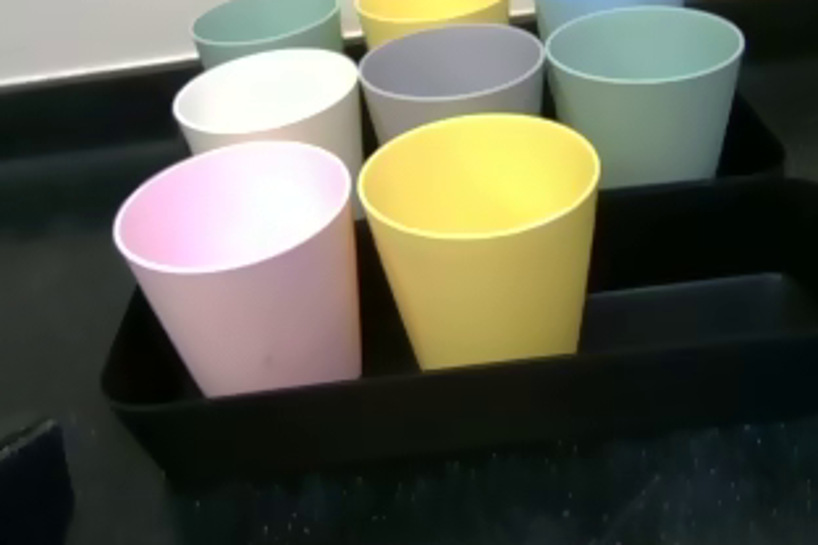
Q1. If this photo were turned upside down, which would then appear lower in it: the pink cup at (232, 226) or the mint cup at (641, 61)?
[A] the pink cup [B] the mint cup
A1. [B]

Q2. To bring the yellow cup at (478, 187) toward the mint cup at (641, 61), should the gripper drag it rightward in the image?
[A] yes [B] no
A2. [A]

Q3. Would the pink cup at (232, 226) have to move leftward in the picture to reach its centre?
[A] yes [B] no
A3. [B]

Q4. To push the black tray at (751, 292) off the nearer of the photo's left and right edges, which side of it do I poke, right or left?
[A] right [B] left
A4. [B]

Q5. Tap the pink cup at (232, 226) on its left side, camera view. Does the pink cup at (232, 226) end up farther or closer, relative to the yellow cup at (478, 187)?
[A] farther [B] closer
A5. [B]

